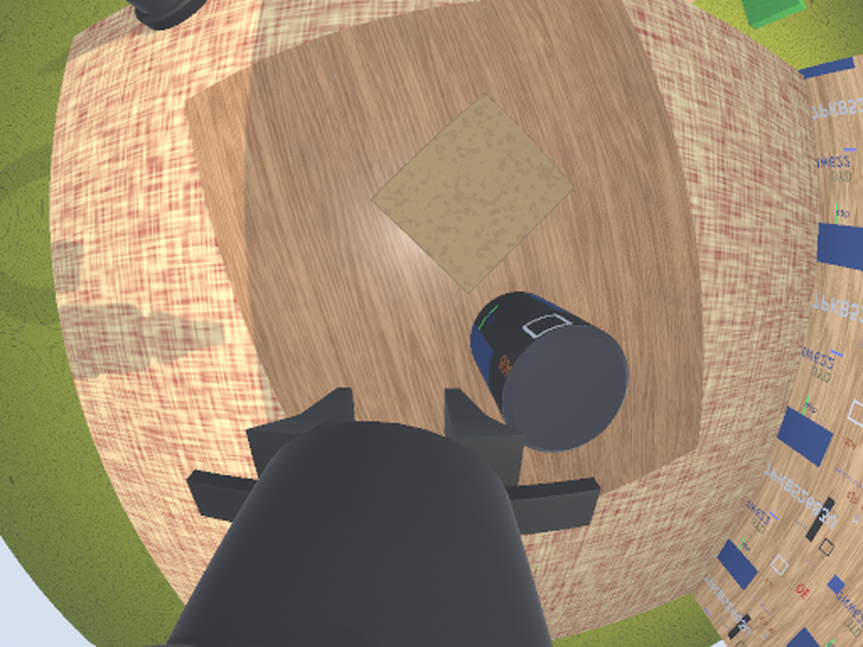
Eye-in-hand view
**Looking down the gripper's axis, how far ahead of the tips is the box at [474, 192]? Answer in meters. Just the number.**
0.053

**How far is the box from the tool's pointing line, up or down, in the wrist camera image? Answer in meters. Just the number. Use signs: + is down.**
-0.084

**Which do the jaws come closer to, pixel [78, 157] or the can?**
can

